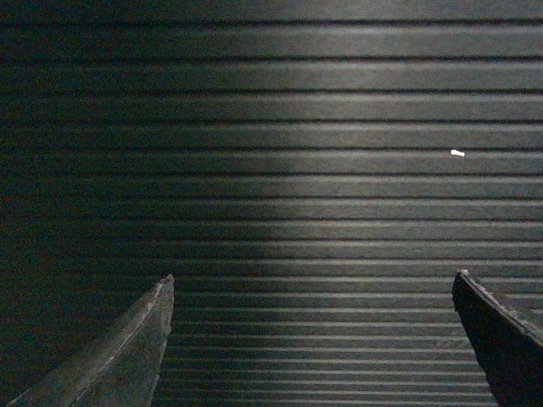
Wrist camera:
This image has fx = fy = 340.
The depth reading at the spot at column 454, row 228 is 31.3 centimeters.
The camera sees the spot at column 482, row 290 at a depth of 8.7 centimeters.
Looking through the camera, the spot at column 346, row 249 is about 32.7 centimeters away.
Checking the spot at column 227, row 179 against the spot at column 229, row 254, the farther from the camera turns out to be the spot at column 229, row 254.
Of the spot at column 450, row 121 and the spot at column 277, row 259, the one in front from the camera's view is the spot at column 450, row 121.
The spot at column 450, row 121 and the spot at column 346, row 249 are 14.1 centimeters apart.
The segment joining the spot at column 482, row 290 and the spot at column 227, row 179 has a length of 22.9 centimeters.
